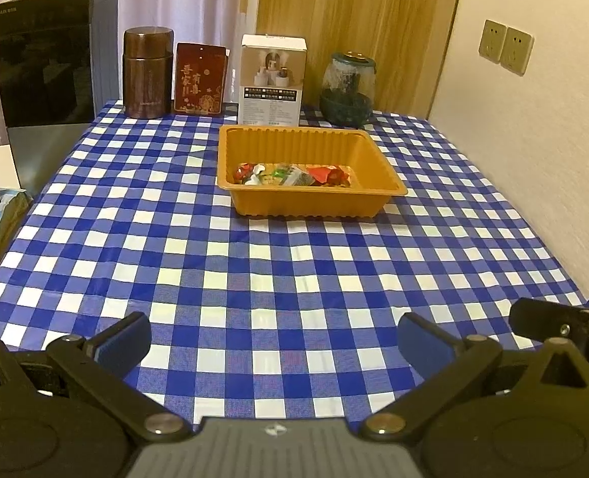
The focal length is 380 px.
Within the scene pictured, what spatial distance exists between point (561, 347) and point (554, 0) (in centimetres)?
76.9

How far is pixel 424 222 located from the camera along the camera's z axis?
1.989ft

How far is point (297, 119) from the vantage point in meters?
0.80

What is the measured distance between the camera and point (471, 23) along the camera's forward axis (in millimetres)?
758

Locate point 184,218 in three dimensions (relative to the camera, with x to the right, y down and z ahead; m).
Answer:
(-0.157, -0.029, 0.525)

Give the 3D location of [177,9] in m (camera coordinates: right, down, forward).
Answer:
(-0.512, -1.020, 1.394)

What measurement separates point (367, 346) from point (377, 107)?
2.505ft

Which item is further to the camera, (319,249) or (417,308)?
(319,249)

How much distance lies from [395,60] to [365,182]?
45.6cm

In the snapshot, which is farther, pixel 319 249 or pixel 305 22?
pixel 305 22

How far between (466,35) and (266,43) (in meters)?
0.52

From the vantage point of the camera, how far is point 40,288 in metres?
0.37

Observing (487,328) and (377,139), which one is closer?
(487,328)

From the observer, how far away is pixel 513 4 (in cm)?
60.2

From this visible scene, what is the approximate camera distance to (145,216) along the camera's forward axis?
1.685 ft

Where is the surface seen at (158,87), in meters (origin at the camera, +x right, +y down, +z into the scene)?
(-0.294, -0.328, 0.736)

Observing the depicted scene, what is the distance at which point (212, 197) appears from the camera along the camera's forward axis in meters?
0.58

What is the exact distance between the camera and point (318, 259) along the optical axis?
0.50m

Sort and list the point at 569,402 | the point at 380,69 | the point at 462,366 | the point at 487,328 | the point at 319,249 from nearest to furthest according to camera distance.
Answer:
1. the point at 569,402
2. the point at 462,366
3. the point at 487,328
4. the point at 319,249
5. the point at 380,69

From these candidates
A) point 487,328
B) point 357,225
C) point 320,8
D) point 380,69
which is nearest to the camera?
point 487,328

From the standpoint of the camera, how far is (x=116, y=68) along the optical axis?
1.03 meters

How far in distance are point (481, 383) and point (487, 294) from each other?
0.47m

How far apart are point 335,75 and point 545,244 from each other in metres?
0.58
